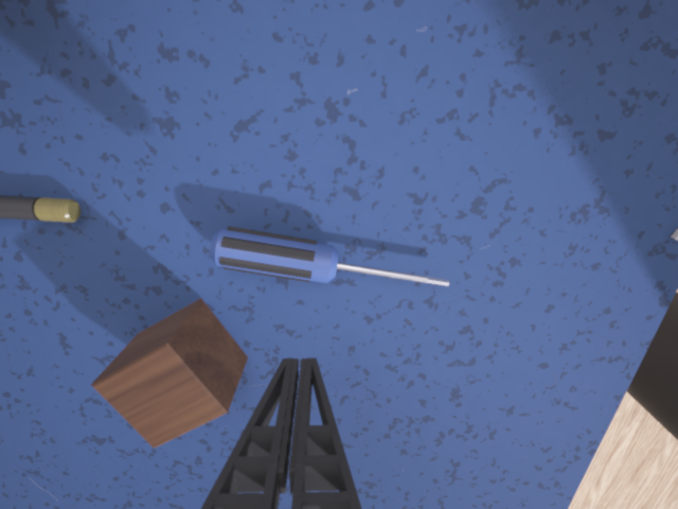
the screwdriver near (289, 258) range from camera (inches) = 5.9
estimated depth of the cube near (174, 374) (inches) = 5.6
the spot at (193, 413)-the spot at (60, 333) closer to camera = spot at (193, 413)
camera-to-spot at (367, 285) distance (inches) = 6.8
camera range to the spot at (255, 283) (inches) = 6.8
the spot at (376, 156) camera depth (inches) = 6.0
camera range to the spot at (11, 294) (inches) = 6.8
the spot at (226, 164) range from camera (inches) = 6.0
